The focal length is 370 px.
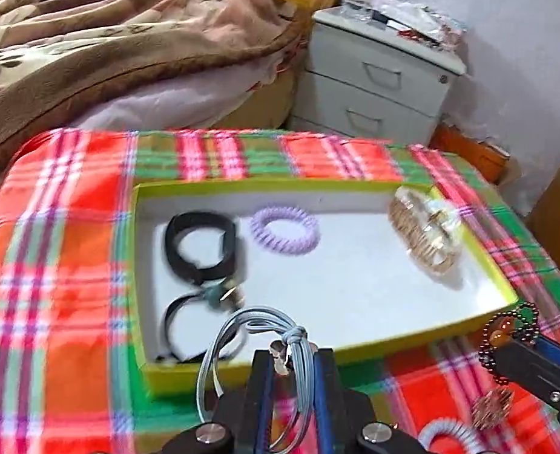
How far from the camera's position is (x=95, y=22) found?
79.2 centimetres

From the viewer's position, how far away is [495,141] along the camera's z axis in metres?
1.24

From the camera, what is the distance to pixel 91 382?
176 millimetres

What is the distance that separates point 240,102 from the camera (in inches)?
30.12

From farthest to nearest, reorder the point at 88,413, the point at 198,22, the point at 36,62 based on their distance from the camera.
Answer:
the point at 198,22, the point at 36,62, the point at 88,413

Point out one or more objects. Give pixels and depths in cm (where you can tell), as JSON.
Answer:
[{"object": "yellow-rimmed tray", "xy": [497, 282], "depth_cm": 27.6}, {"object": "grey cord necklace", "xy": [230, 351]}]

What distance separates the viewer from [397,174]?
1.361ft

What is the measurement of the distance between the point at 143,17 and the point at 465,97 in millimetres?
1106

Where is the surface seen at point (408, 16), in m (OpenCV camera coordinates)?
(0.367, -0.632, 0.925)

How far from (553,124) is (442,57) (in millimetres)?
704

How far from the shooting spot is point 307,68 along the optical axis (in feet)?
3.04

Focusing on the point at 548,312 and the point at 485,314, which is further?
the point at 548,312

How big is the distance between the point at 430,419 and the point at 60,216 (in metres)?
0.30

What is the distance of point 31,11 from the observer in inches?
31.87

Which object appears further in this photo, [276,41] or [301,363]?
[276,41]

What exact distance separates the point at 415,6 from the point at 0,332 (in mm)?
1225

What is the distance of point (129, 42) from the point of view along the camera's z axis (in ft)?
1.73

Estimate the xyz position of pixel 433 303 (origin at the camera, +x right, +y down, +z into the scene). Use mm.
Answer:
(123, 60, 277)
